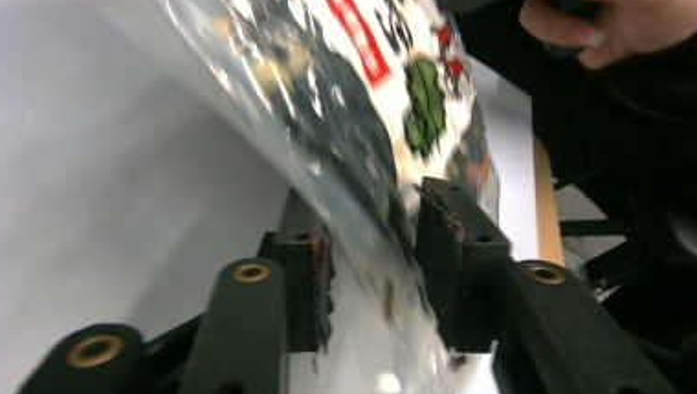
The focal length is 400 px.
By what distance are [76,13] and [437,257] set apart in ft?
0.597

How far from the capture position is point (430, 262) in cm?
9.2

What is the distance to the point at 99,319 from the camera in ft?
0.354

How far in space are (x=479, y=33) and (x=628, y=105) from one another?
12.1cm

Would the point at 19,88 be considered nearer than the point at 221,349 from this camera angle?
No

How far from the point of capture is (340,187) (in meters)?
0.092

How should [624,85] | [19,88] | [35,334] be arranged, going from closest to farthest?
[35,334]
[19,88]
[624,85]

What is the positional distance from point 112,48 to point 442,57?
136 millimetres

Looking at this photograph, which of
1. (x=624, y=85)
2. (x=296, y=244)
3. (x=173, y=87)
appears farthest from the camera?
(x=624, y=85)

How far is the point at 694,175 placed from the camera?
280 mm

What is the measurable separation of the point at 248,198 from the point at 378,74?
0.072 m

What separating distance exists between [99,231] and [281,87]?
8.0cm

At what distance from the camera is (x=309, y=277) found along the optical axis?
0.255 ft

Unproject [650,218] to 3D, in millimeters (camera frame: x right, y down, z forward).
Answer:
(227, 17, 303)

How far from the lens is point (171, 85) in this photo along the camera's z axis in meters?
0.168

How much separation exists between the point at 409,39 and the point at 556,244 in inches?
7.29

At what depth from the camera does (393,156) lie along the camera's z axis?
10.6 centimetres

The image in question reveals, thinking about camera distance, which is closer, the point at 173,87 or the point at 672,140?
the point at 173,87

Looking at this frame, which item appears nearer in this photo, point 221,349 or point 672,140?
point 221,349

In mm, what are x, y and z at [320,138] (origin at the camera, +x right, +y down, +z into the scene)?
(-6, -13, 90)

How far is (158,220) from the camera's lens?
0.132m

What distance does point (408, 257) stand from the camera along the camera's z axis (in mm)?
102

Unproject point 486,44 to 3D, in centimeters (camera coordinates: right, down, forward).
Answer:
(11.4, -12.5, 33.0)
